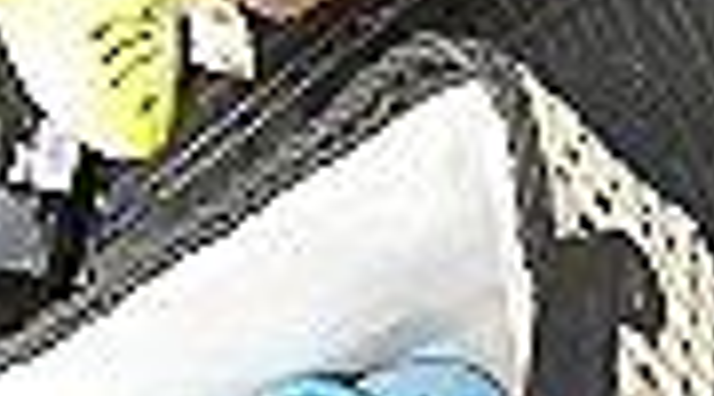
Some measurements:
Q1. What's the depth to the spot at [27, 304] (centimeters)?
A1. Its depth is about 66.3 centimeters.

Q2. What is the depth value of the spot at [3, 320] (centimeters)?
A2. I'd say 66.3 centimeters.

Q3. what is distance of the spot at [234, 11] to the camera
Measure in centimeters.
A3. It's 56.2 centimeters away.

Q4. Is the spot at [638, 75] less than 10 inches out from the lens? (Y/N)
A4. N.

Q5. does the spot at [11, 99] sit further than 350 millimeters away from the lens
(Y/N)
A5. Y.

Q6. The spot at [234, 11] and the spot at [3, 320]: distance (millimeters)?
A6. Straight line: 353 millimeters.

